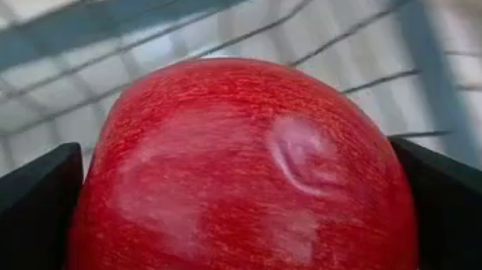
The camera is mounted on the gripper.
Question: Check the distance from my fingertips to the apple at [242, 193]. Report lengths in centimetres.
Answer: roughly 3.4 centimeters

